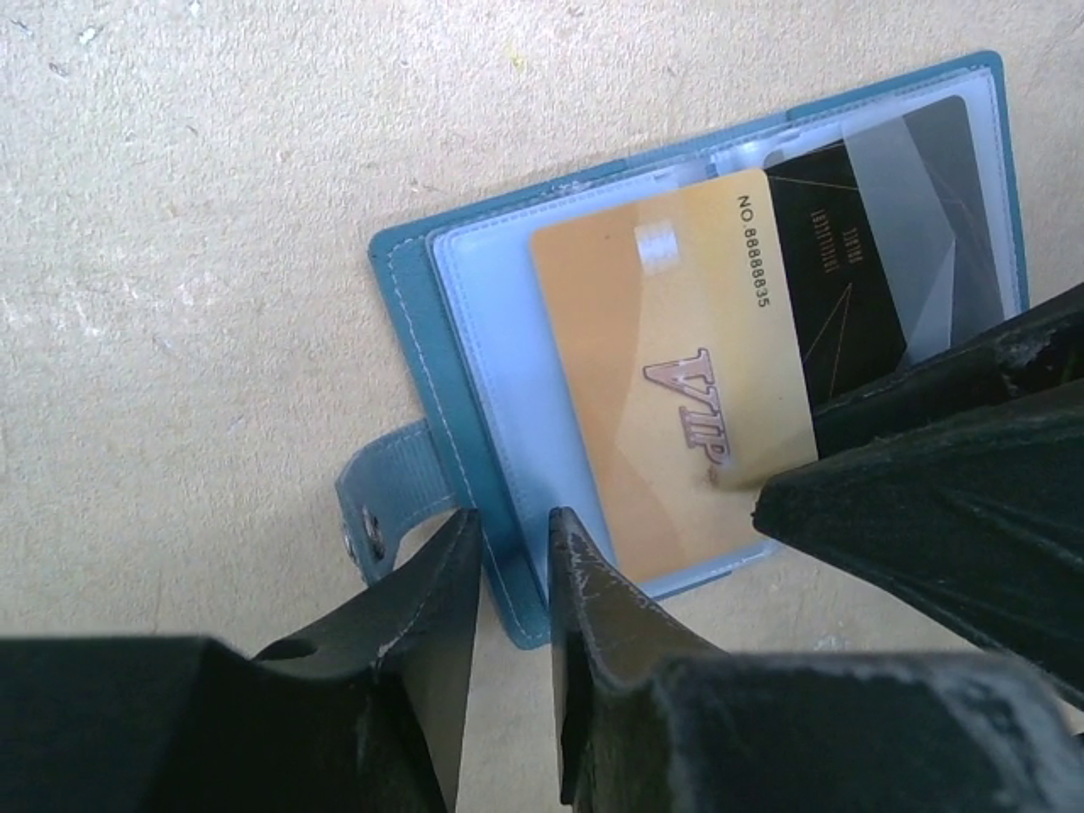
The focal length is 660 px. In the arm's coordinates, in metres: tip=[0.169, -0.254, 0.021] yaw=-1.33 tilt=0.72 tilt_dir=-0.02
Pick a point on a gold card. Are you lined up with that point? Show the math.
Gold card: pixel (664, 287)
Going straight down, the gripper lands at: (511, 518)
Offset right in the image ≈ 0.033 m
Offset up in the image ≈ 0.053 m
Image right, in the arm's axes = (cos(yaw), sin(yaw)) = (cos(-1.33), sin(-1.33)) = (0.238, -0.971)
Image up, in the arm's axes = (-sin(yaw), cos(yaw)) = (0.971, 0.238)
Move = offset right * image right + offset up * image up = 0.033 * (0.238, -0.971) + 0.053 * (0.971, 0.238) = (0.059, -0.019) m
New position = tip + move = (0.169, -0.254) + (0.059, -0.019) = (0.228, -0.273) m
Distance to move = sqrt(0.059^2 + (-0.019)^2) = 0.062 m
Lined up (within 0.02 m)? 0.062 >= 0.02, so no
